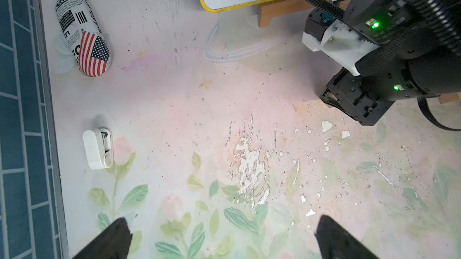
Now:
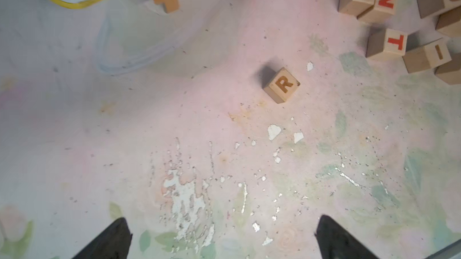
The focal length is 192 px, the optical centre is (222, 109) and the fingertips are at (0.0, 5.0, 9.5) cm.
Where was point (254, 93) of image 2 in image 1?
[314, 94]
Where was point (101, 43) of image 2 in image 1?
[210, 39]
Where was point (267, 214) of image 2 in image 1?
[313, 190]
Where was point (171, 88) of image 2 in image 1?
[253, 79]
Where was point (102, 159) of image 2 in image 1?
[194, 119]
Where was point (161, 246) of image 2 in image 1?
[225, 196]
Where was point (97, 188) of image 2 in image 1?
[186, 139]
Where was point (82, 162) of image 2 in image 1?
[179, 117]
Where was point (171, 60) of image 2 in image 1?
[257, 59]
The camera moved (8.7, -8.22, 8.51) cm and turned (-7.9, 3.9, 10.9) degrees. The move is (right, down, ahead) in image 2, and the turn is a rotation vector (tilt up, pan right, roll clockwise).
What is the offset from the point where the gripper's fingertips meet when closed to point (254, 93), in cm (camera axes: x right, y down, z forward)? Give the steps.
In image 1: (314, 94)
Lens distortion: small
Without the rotation = (314, 94) rotated by (7.9, -3.9, -10.9) degrees = (294, 52)
Shift in y = 52 - 93 = -41 px
Pixels from centre = 52 - 109 = -57 px
Depth = (focal length * move down - pixels from centre * move ahead) / shift = (192 * (-8.22) - (-57) * 8.51) / (-41) = (-1578.24 - (-485.07)) / (-41) = -1093.17 / (-41) = 26.7 cm
Right of the camera = (x - centre x) * depth / focal length = (254 - 222) * 26.7 / 192 = 4.5 cm
Down from the camera = (y - centre y) * depth / focal length = (93 - 109) * 26.7 / 192 = -2.2 cm
Offset = (right, down, depth) - fingertips = (4.5, -2.2, 26.7) - (0.0, 5.0, 9.5) = (4.5, -7.2, 17.2) cm
Between the fingers? no
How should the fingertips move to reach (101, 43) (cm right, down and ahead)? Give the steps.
In image 1: (210, 39)
Lens distortion: small
Without the rotation = (210, 39) rotated by (7.9, -3.9, -10.9) degrees = (179, 12)
Shift in x = 179 - 101 = 78 px
Pixels from centre = 179 - 222 = -43 px
Depth = (focal length * move right - pixels from centre * move ahead) / shift = (192 * 8.7 - (-43) * 8.51) / 78 = (1670.4 - (-365.93)) / 78 = 2036.33 / 78 = 26.1 cm
Right of the camera: about -16.4 cm
Down from the camera: about -8.5 cm
Offset = (right, down, depth) - fingertips = (-16.4, -8.5, 26.1) - (0.0, 5.0, 9.5) = (-16.4, -13.5, 16.6) cm
Between the fingers? no
